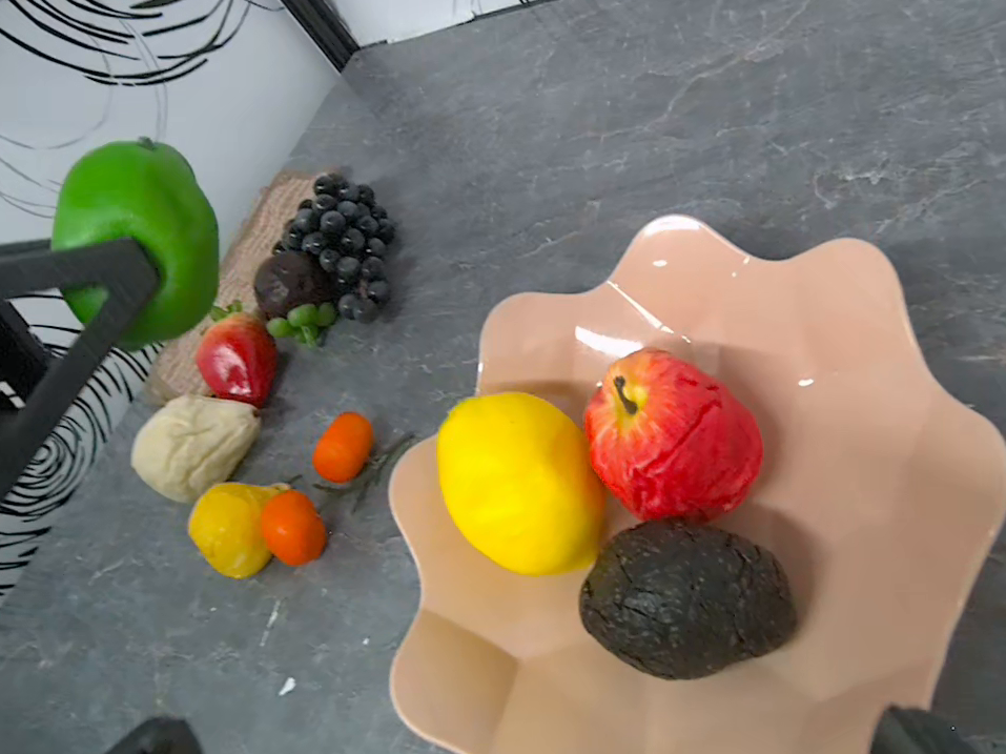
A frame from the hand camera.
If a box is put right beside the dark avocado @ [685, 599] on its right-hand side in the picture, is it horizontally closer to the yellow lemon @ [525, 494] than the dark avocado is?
no
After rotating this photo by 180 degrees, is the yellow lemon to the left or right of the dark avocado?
right
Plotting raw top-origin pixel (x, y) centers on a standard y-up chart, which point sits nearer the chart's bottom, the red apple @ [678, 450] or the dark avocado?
the red apple
